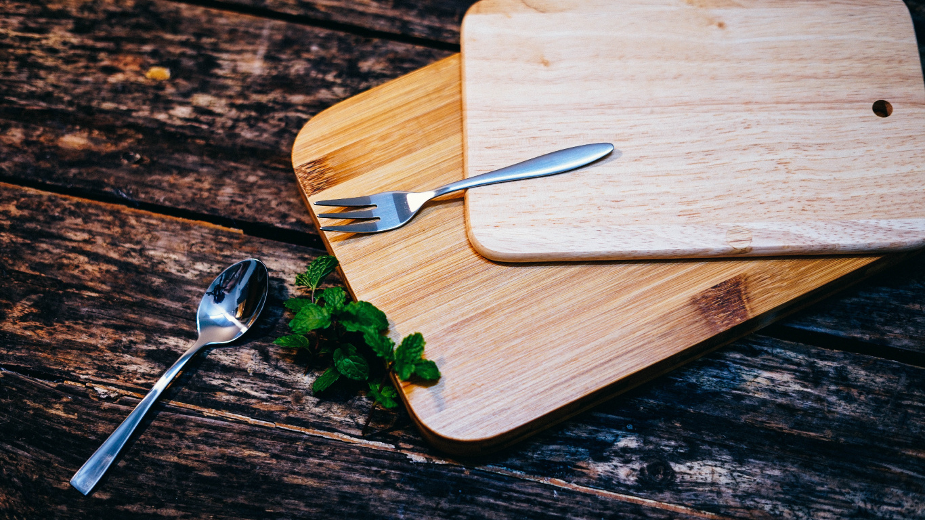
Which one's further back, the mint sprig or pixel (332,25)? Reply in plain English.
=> Pixel (332,25) is the farther one.
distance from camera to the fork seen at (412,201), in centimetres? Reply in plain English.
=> 30.9cm, roughly.
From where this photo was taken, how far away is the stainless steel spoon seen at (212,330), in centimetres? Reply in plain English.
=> 31.7cm.
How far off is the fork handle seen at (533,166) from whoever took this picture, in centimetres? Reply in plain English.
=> Somewhere near 30.7cm.
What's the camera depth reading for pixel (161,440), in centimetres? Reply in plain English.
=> The depth is 30.3cm.
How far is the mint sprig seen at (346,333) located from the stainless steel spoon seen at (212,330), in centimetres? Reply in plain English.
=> I get 6.7cm.
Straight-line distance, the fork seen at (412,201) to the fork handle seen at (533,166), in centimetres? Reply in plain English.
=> Roughly 6.0cm in a straight line.
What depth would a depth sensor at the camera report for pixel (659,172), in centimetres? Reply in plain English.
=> It's roughly 30.8cm from the lens.
